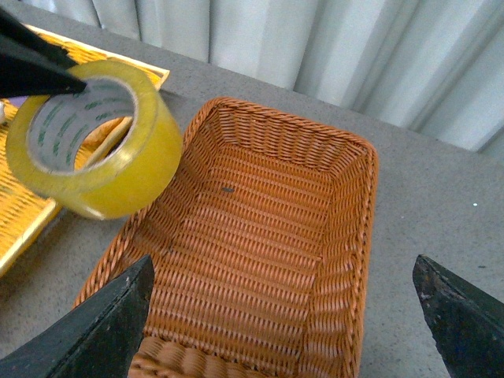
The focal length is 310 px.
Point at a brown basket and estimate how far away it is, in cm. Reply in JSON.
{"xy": [256, 235], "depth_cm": 37.6}
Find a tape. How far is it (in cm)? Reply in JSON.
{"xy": [50, 127], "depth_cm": 23.2}
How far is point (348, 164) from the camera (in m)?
0.432
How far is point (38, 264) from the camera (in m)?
0.335
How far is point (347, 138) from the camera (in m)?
0.419
